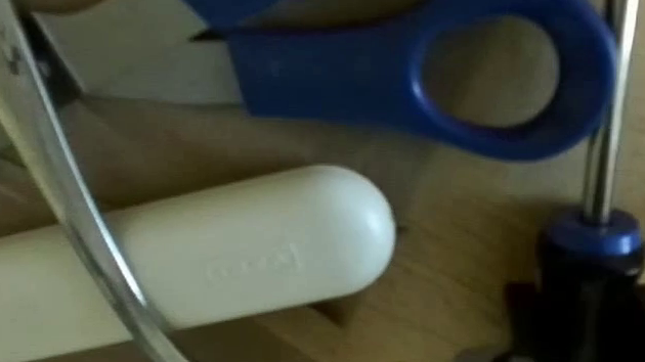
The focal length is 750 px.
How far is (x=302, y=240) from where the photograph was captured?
0.508 ft

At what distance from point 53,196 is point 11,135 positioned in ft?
0.04

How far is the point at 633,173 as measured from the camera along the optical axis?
0.505ft

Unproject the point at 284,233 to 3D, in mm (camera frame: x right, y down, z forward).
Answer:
(-7, 11, 155)

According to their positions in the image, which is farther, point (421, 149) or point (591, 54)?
point (421, 149)

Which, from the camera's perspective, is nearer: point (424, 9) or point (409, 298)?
point (424, 9)

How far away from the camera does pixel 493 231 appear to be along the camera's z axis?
6.53 inches

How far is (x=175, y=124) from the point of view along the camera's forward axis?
0.17m

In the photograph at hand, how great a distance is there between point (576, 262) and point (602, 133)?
0.03 m

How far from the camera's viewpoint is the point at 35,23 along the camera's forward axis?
0.519 ft

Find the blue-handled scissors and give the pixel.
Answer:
(324,68)

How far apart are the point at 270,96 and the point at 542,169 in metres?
0.06

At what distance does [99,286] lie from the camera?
0.16 metres

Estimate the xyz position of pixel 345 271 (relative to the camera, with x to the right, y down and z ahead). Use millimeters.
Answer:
(5, 19, 156)

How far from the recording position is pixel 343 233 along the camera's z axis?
0.504ft

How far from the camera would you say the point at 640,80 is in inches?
5.74
